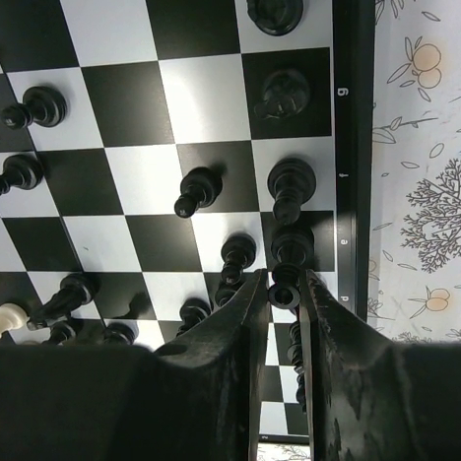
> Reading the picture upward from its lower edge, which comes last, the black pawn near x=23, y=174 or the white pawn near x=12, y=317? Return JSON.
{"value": "the black pawn"}
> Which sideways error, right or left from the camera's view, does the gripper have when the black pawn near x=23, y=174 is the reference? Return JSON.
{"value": "right"}
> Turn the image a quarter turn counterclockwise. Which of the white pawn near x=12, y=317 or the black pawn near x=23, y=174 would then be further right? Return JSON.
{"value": "the white pawn"}
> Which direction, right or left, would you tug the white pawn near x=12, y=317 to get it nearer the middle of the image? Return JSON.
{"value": "right"}
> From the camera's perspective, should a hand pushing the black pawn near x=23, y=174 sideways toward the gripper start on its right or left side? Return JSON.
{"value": "left"}
